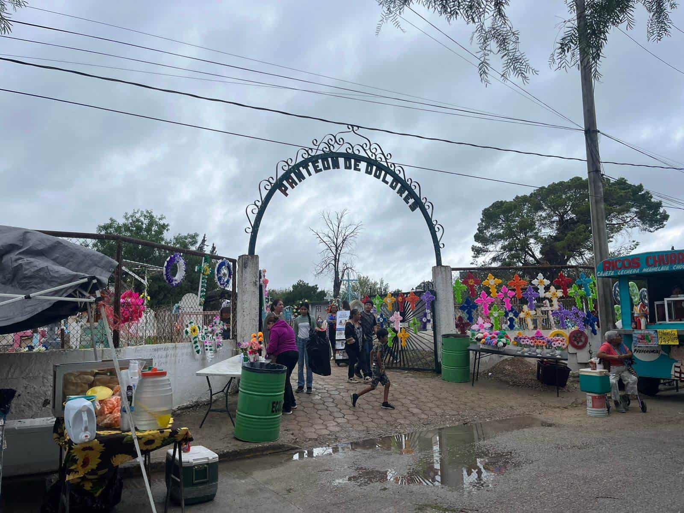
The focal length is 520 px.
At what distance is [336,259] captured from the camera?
95.8 feet

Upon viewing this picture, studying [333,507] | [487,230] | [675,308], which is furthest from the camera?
[487,230]

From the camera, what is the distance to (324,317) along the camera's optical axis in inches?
1051

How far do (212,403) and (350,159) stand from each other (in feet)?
20.0

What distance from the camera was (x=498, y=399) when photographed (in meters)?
9.89

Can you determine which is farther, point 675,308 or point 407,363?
point 407,363

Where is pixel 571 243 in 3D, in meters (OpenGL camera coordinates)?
(13.35, 0.73, -30.12)

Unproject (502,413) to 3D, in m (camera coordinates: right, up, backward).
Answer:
(2.78, -2.73, -8.98)

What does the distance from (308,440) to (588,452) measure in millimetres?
3581

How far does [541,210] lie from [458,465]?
30369mm

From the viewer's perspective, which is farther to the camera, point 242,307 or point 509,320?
point 509,320

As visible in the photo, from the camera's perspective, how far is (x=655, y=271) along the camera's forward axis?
9.52 meters

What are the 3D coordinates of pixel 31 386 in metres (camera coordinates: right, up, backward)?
(-3.62, -1.52, -6.02)

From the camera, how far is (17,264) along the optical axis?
13.6 feet

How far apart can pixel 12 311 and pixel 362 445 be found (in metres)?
4.69

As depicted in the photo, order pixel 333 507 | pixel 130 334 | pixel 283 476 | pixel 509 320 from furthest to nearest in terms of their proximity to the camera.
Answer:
pixel 509 320
pixel 130 334
pixel 283 476
pixel 333 507

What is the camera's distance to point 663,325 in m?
9.59

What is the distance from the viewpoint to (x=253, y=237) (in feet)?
34.0

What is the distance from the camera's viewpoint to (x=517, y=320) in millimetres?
11969

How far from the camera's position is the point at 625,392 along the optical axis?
29.1 feet

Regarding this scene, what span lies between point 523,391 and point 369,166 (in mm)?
5957

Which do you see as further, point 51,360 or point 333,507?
point 51,360

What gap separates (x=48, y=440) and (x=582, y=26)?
6.95 m
